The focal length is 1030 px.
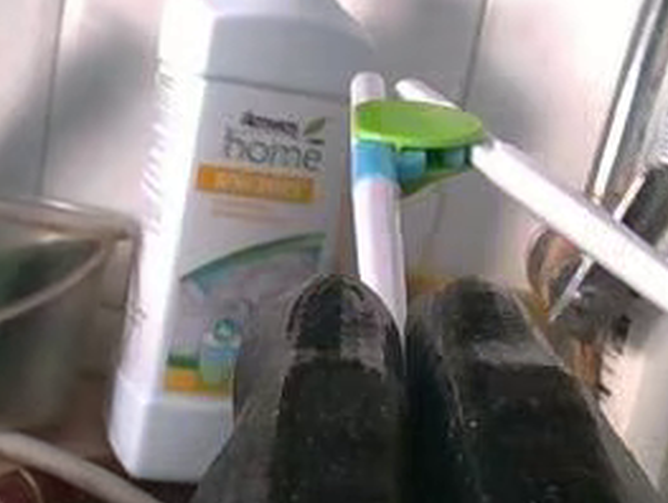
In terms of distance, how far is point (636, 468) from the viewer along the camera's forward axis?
0.232ft

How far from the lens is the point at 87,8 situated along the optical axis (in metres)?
0.473

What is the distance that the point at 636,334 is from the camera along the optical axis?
39.9 cm

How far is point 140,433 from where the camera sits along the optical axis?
1.292ft

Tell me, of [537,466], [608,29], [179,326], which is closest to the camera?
[537,466]

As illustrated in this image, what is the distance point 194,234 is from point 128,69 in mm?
132

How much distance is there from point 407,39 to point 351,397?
39.8 cm

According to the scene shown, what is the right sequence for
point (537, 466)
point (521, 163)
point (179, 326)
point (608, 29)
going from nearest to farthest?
point (537, 466), point (521, 163), point (179, 326), point (608, 29)

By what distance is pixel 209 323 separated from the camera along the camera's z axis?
38.9cm

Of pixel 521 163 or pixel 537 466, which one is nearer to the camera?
pixel 537 466

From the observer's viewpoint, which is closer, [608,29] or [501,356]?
[501,356]

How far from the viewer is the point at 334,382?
74mm

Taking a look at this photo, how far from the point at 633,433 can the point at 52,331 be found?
0.231 meters

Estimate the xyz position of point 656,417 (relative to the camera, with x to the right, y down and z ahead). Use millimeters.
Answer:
(125, 65, 401)

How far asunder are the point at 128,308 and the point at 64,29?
0.153 m

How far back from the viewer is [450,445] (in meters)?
0.071

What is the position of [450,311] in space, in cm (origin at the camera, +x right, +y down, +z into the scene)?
(1.0, 0.5, 8.9)

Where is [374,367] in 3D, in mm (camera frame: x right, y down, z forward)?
(3, 9, 78)

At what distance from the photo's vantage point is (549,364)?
77 mm

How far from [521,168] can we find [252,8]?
209 mm

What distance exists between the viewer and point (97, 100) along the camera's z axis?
18.89 inches

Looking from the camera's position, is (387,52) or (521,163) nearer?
(521,163)

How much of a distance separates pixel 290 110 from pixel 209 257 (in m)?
0.063
